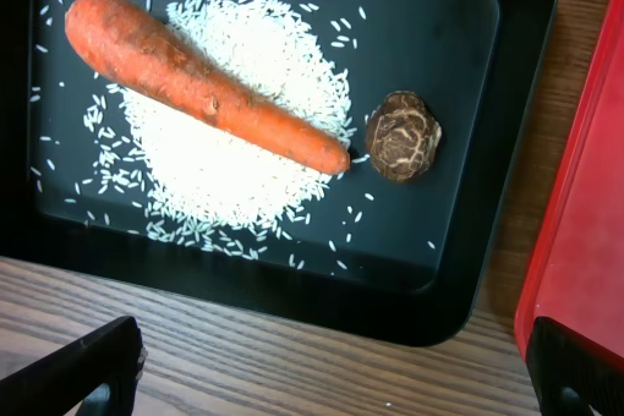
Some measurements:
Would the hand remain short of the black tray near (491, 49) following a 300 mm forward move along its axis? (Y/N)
N.
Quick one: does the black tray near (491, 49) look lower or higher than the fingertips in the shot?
Higher.
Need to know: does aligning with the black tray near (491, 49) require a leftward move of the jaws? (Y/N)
N.
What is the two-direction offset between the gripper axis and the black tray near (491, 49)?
Right: 77 mm, up: 51 mm.
